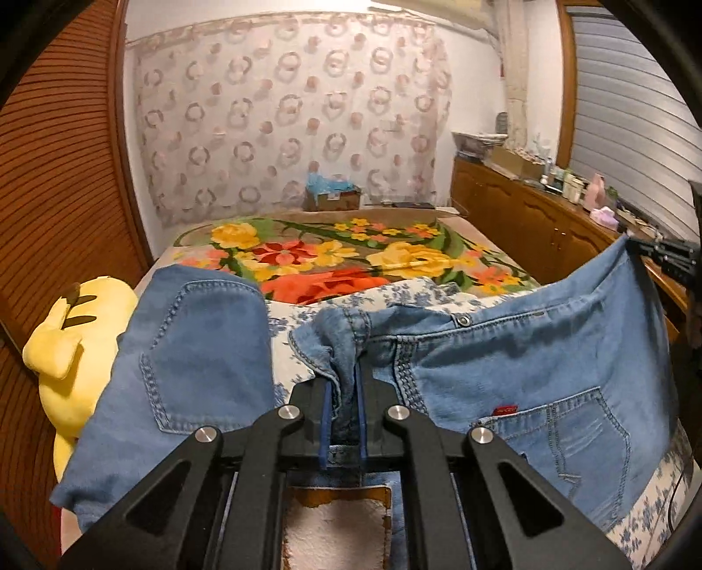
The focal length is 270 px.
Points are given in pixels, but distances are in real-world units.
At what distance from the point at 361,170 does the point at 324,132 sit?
396mm

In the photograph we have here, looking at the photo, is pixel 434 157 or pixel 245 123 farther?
pixel 434 157

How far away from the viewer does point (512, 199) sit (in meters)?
1.44

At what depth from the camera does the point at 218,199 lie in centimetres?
176.9

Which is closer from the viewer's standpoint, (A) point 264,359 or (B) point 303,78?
(A) point 264,359

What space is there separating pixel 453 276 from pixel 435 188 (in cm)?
157.2

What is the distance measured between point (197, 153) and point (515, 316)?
2075mm

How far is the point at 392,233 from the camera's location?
110.8cm

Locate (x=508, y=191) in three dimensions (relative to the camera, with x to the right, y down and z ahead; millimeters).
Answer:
(1086, -686, 1463)

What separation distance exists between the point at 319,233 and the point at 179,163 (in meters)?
1.38

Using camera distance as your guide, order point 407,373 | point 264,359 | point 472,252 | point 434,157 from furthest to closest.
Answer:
point 434,157
point 472,252
point 264,359
point 407,373

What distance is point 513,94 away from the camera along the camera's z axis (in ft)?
4.45

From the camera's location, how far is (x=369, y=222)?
1200 millimetres

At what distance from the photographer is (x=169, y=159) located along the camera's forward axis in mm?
1495

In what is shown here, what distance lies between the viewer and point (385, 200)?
2020 mm

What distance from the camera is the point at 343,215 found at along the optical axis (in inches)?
49.99

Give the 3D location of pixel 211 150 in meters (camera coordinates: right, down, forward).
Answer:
(-0.934, -1.018, 1.550)

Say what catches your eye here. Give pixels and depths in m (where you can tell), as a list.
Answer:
- yellow plush toy [75,342]
- pants [198,351]: 0.199 m
- floral blanket [351,254]: 0.929 m
